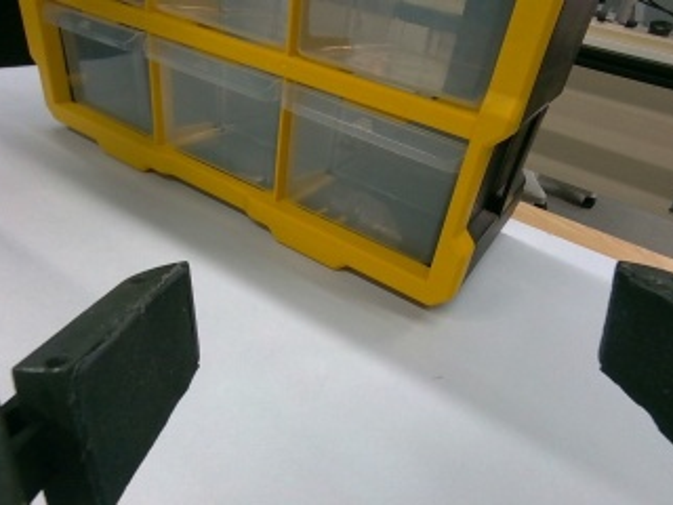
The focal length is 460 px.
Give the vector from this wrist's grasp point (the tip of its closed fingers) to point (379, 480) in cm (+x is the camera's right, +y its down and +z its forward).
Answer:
(0.3, 8.5, 7.1)

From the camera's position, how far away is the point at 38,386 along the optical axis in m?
0.06

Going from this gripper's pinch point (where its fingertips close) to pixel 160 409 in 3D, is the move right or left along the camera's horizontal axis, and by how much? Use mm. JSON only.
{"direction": "left", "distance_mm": 45}

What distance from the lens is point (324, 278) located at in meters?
0.29

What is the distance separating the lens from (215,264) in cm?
28.8

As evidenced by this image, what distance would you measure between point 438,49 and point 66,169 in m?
0.30

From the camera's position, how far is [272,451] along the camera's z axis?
188 millimetres

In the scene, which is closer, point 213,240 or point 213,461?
point 213,461

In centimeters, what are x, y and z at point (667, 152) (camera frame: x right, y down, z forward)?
(86.2, -26.0, 114.0)

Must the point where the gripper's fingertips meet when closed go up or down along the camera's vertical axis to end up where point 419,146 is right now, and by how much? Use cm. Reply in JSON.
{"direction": "up", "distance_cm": 6.1}

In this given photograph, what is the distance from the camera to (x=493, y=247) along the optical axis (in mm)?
354

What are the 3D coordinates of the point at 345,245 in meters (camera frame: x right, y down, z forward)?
(0.006, -0.005, 0.285)

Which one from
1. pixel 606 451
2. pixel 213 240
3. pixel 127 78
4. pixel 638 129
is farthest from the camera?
pixel 638 129

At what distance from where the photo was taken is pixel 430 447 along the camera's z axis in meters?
0.20

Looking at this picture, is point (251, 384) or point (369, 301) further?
point (369, 301)

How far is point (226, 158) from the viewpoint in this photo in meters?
0.34

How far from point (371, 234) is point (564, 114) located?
1.18 meters

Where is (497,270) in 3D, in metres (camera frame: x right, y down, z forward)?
(0.117, 0.013, 0.325)

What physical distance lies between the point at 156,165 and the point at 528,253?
0.30m

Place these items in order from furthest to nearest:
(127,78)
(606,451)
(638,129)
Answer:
1. (638,129)
2. (127,78)
3. (606,451)

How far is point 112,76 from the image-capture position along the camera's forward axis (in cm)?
37.3

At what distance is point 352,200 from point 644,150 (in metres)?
1.22

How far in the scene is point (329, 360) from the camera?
23.4 cm

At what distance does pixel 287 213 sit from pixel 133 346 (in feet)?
0.77

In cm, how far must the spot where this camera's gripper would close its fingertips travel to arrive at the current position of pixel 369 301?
16.6

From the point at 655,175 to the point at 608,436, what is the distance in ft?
4.07

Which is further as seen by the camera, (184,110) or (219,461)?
(184,110)
